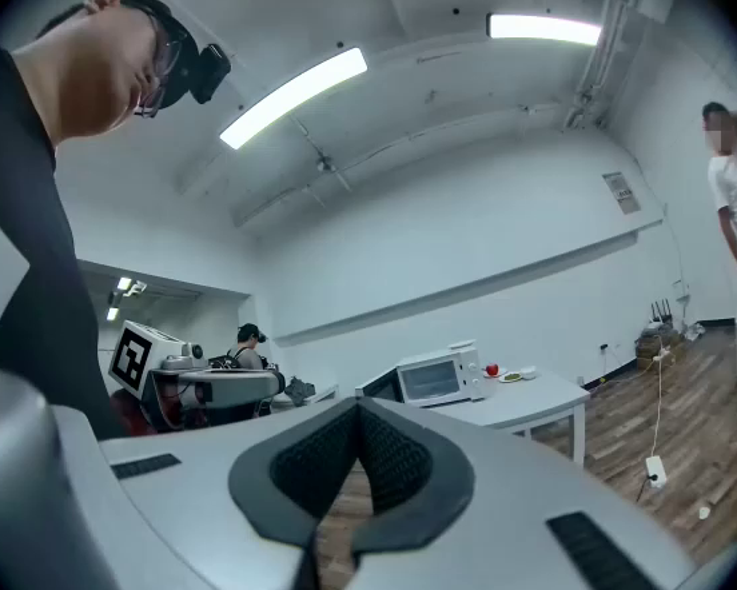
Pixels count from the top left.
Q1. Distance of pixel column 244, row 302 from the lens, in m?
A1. 2.586 meters

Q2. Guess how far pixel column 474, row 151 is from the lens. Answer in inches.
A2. 76.9 inches

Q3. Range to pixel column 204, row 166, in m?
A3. 1.560 meters

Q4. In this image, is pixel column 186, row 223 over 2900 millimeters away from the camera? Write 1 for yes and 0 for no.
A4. 0

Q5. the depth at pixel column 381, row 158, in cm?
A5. 211.2 centimeters

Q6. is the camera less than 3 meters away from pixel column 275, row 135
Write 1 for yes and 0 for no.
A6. 1

